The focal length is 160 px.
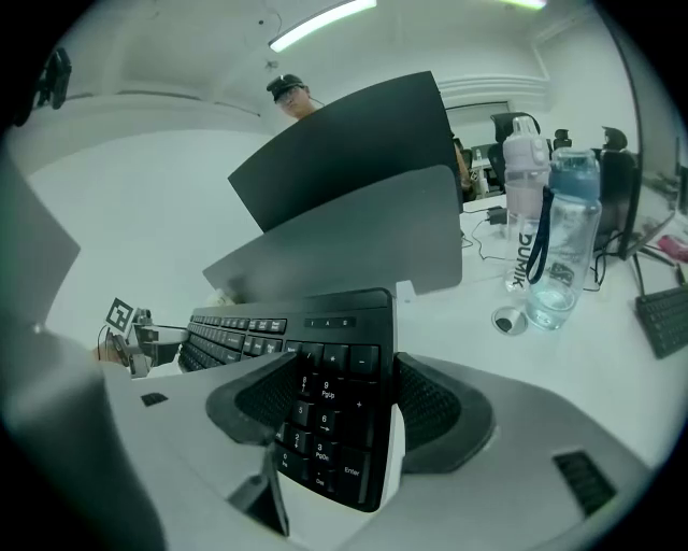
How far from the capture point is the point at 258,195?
1.458 ft

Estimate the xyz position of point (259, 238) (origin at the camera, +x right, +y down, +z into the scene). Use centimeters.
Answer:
(-20.8, -8.3, 36.2)

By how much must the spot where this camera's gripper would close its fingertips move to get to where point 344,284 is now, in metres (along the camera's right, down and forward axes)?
(0.005, -0.024, 0.280)

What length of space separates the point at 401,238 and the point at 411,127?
273mm

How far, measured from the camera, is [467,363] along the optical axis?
201mm

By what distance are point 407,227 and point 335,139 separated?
0.28m

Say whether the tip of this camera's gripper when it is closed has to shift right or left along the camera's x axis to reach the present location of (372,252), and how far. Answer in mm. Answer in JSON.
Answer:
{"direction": "right", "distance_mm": 61}

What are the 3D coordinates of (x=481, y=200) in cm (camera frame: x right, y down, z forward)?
(72.7, -38.6, 67.3)

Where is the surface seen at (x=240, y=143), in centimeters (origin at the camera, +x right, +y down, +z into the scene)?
(-152.8, -188.0, 173.0)

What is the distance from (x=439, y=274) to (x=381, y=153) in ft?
1.02

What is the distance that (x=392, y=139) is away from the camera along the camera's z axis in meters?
0.31

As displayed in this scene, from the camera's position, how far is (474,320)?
25.0cm

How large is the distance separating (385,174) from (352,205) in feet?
0.59

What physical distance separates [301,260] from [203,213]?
165.2 centimetres

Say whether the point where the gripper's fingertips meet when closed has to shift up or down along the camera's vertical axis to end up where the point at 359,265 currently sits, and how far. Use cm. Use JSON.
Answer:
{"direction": "up", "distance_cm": 6.9}

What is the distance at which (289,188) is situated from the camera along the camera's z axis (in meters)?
0.42

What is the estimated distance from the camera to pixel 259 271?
1.415ft

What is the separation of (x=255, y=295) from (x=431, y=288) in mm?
530

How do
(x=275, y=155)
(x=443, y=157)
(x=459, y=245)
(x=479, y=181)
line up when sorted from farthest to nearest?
(x=479, y=181) > (x=275, y=155) > (x=443, y=157) > (x=459, y=245)

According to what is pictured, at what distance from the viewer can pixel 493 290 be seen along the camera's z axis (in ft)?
0.90

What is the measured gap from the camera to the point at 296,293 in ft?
1.47

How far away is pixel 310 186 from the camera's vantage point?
0.41 m

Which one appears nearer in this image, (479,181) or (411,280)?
(411,280)

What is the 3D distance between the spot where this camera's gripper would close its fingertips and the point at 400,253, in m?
0.24

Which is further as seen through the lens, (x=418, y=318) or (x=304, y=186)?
(x=304, y=186)

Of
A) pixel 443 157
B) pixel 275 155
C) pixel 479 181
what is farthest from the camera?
pixel 479 181

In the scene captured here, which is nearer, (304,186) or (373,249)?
(373,249)
